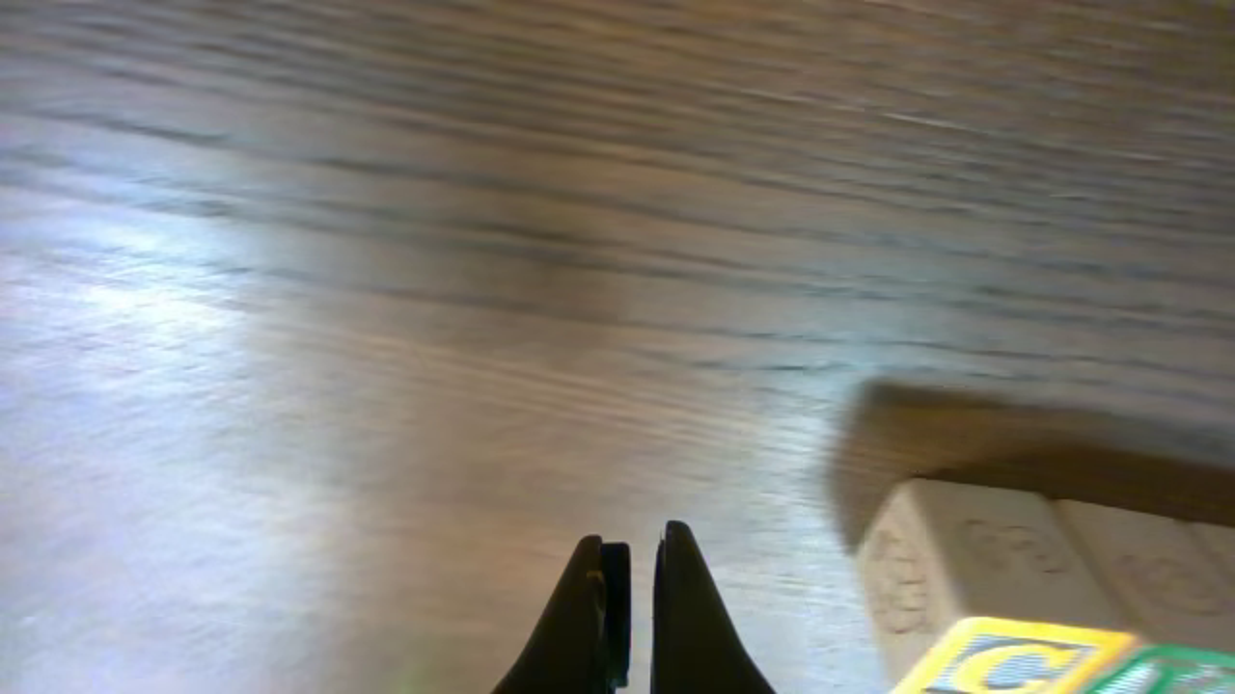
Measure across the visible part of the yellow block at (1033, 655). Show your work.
True size ≈ 3.1 cm
Edge pixels: (927, 655), (1124, 655)
Apparent size = 1124 - 927 = 197 px
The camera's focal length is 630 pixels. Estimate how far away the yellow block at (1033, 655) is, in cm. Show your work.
Distance = focal length * true size / apparent size = 630 * 3.1 / 197 = 9.9 cm
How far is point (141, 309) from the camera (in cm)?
10.7
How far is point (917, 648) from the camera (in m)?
0.104
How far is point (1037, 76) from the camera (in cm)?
8.0
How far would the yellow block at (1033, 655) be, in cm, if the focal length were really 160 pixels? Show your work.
Distance = focal length * true size / apparent size = 160 * 3.1 / 197 = 2.5 cm
